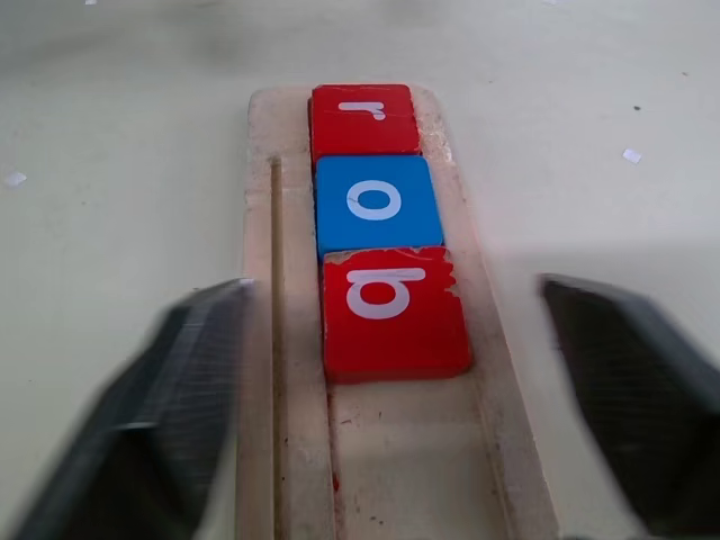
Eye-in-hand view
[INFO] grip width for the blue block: 31 mm
